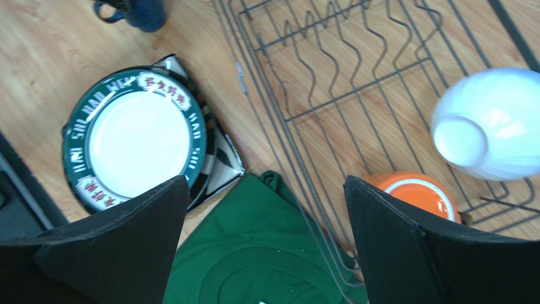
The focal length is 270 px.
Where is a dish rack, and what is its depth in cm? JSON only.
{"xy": [351, 63], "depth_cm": 38.2}
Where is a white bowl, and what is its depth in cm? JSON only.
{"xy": [486, 113], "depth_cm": 24.6}
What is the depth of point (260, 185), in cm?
35.1
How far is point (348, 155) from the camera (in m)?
0.369
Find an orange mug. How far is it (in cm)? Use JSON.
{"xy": [409, 186], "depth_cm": 25.2}
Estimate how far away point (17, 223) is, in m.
0.411
